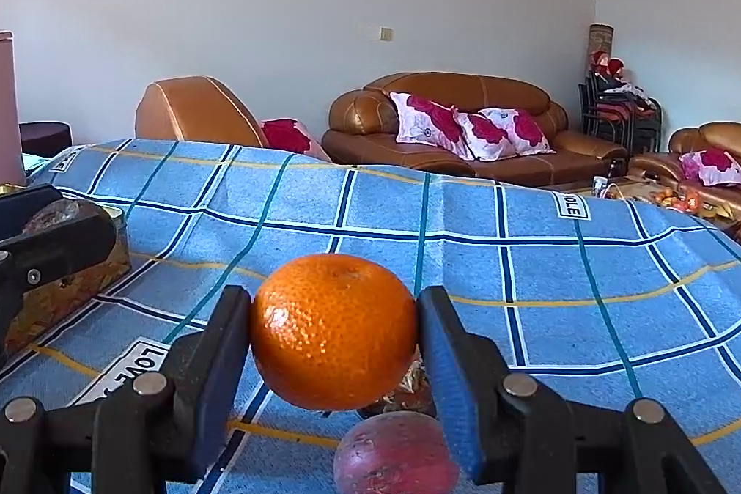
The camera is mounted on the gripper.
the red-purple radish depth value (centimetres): 14
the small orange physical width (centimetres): 4
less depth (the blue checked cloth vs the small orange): small orange
